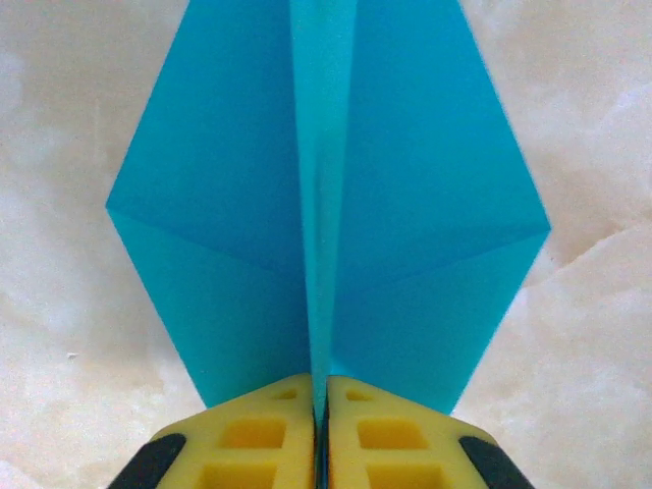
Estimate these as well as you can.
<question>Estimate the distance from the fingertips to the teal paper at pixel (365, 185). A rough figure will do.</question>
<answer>About 5 centimetres.</answer>
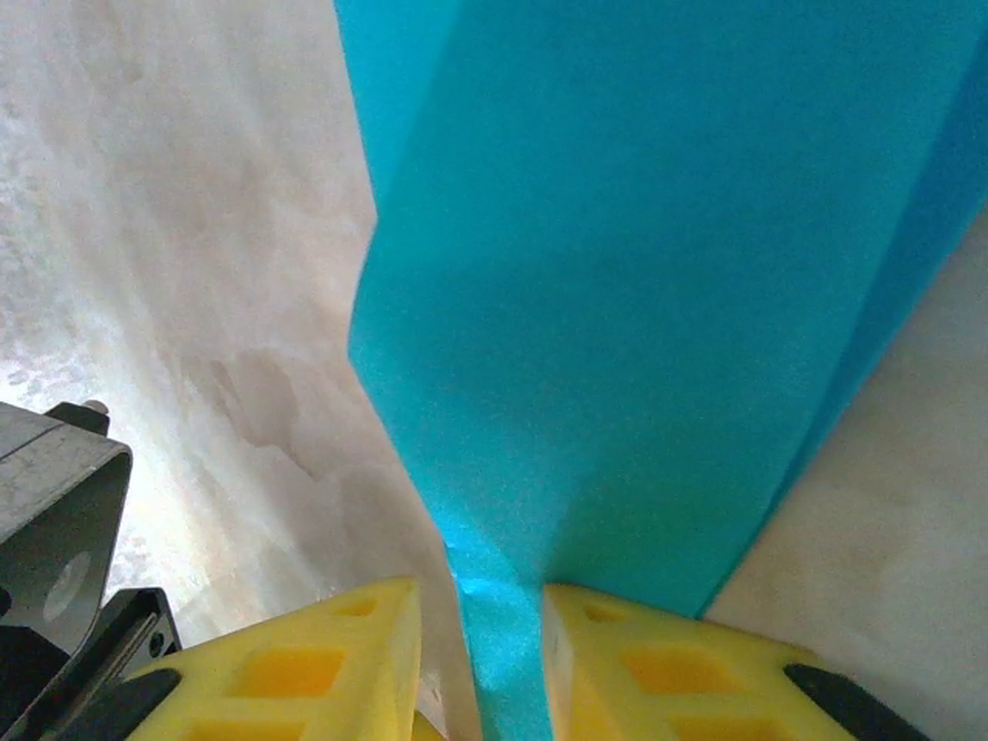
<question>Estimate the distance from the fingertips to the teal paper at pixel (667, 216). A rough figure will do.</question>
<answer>About 6 centimetres.</answer>
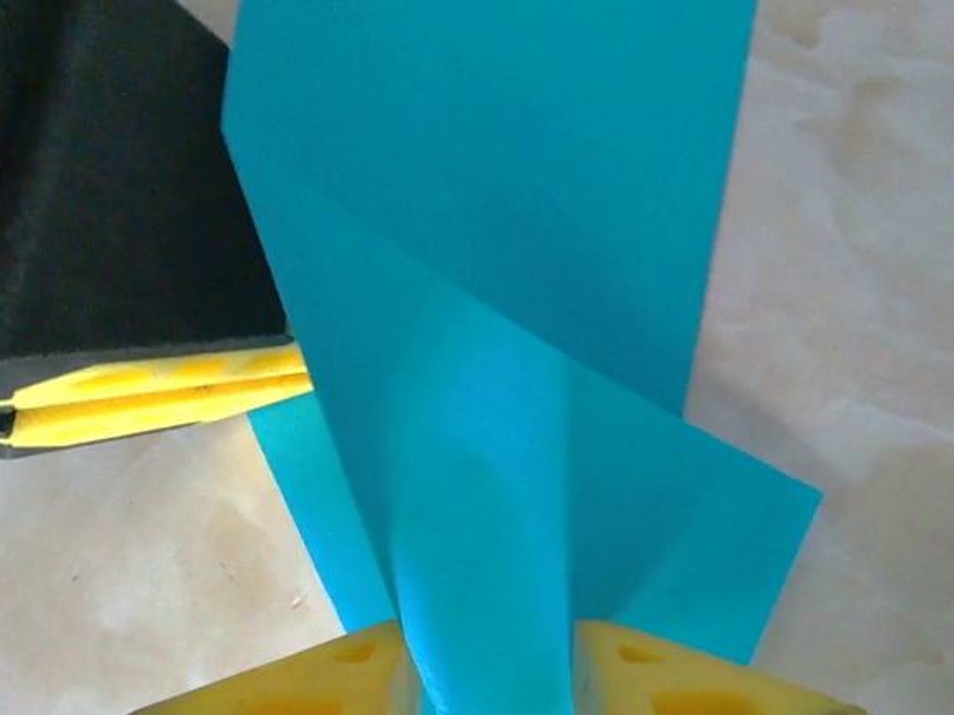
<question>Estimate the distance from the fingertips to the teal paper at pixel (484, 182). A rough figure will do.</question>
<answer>About 8 centimetres.</answer>
